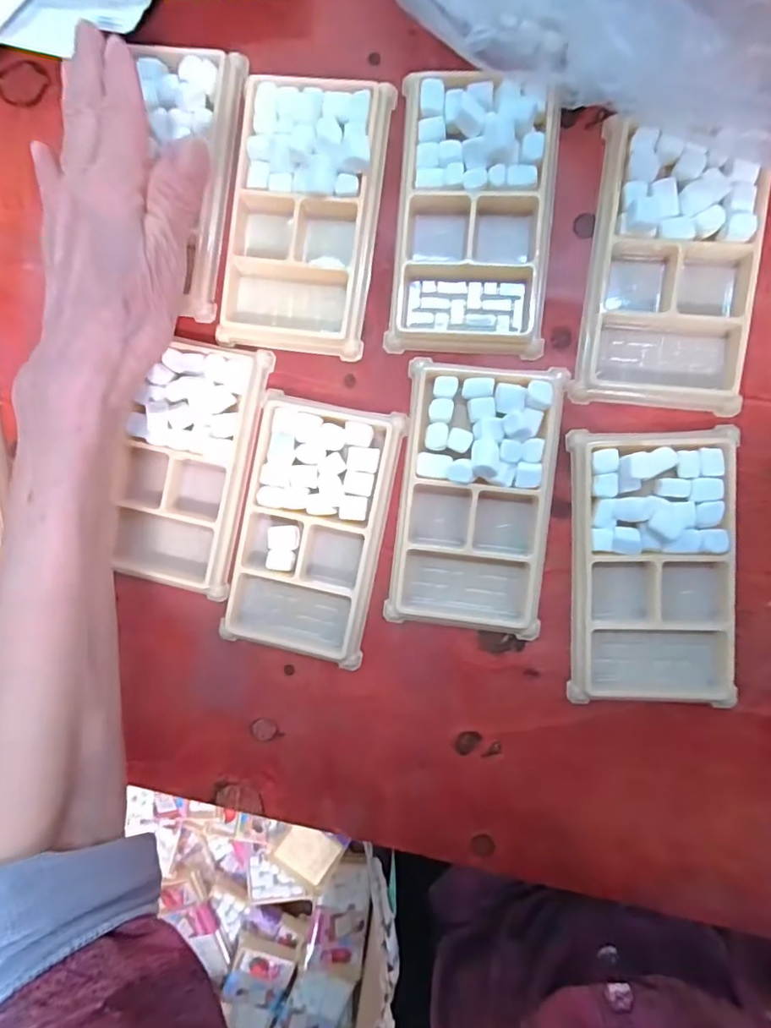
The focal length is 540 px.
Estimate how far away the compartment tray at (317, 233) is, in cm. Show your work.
Edge pixels: (324, 79), (286, 351)
True size ≈ 14.1 cm
Size in pixels = sqrt((324 - 286)^2 + (351 - 79)^2) = 275 px
Depth = focal length * true size / size in pixels = 540 * 14.1 / 275 = 27.7 cm
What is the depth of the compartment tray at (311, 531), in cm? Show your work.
Edge pixels: (336, 406), (288, 652)
True size ≈ 13.4 cm
Size in pixels = sqrt((336 - 288)^2 + (652 - 406)^2) = 251 px
Depth = focal length * true size / size in pixels = 540 * 13.4 / 251 = 28.8 cm
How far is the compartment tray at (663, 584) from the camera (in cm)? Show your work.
Edge pixels: (651, 433), (651, 700)
True size ≈ 13.1 cm
Size in pixels = 700 - 433 = 267 px
Depth = focal length * true size / size in pixels = 540 * 13.1 / 267 = 26.5 cm
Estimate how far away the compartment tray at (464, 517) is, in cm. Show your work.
Edge pixels: (487, 368), (461, 627)
True size ≈ 13.2 cm
Size in pixels = sqrt((487 - 461)^2 + (627 - 368)^2) = 260 px
Depth = focal length * true size / size in pixels = 540 * 13.2 / 260 = 27.4 cm
